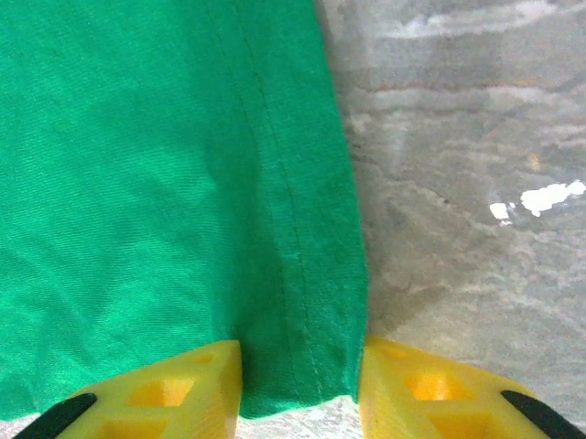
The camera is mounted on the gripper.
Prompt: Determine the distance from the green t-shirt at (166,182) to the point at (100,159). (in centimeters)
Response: 1.9 centimeters.

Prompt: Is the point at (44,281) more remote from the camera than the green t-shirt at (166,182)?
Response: Yes.

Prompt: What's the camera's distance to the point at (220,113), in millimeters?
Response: 77 millimeters.

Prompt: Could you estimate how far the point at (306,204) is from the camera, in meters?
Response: 0.079 meters.

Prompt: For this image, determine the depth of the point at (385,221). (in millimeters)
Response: 78 millimeters.

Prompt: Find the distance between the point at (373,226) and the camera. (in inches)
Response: 3.1 inches.

